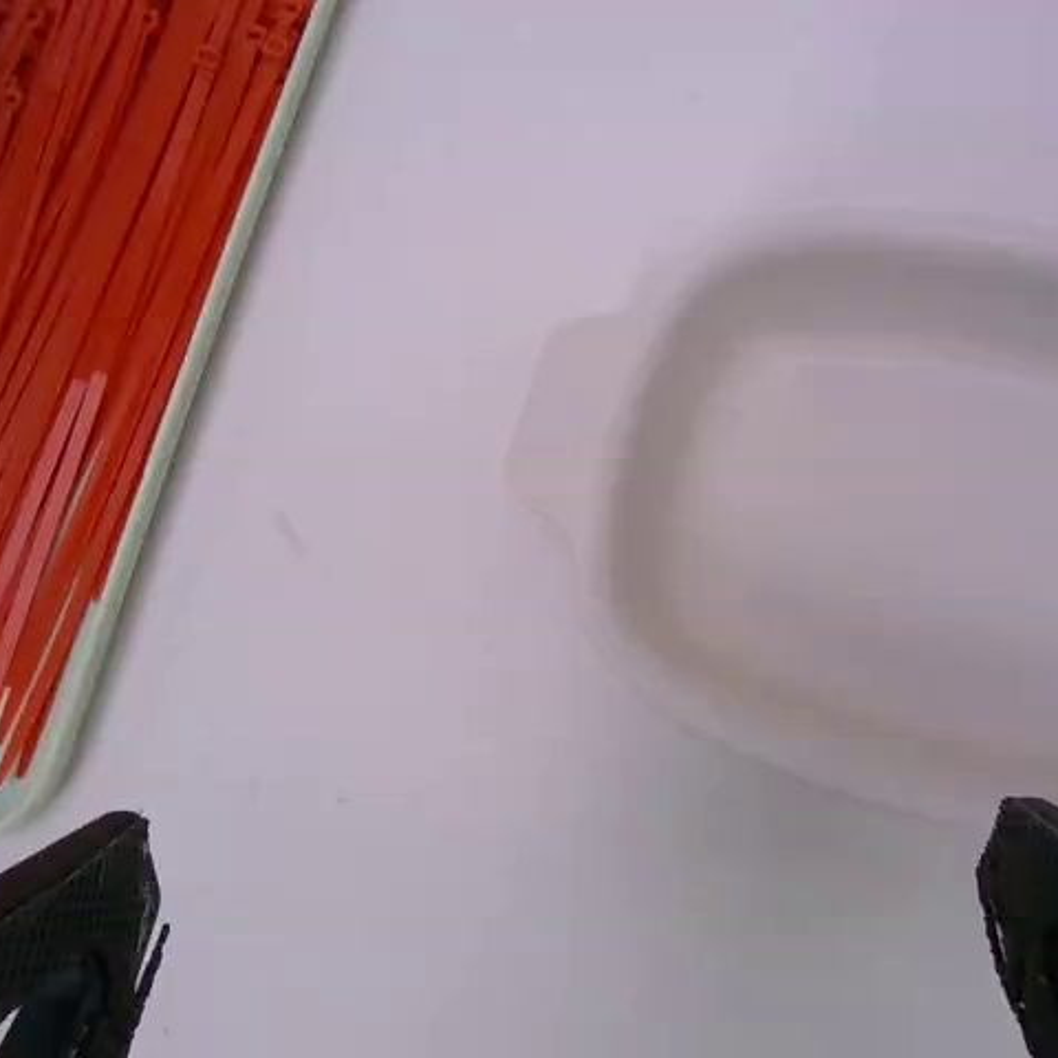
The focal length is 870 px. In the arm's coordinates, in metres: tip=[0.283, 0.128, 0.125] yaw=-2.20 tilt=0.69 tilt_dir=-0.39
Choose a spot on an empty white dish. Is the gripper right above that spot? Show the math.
Empty white dish: pixel (920, 532)
Going straight down, the gripper lands at: (684, 777)
Error right in the picture ≈ 0.069 m
Error up in the picture ≈ 0.068 m
Picture right, in the arm's axes = (cos(yaw), sin(yaw)) = (cos(-2.20), sin(-2.20)) = (-0.589, -0.808)
Picture up, in the arm's axes = (-sin(yaw), cos(yaw)) = (0.808, -0.589)
Move = error right * picture right + error up * picture up = 0.069 * (-0.589, -0.808) + 0.068 * (0.808, -0.589) = (0.014, -0.096) m
Target = tip + move = (0.283, 0.128) + (0.014, -0.096) = (0.297, 0.032) m
Distance to move = sqrt(0.014^2 + (-0.096)^2) = 0.097 m
Lined up (within 0.02 m)? 0.097 >= 0.02, so no
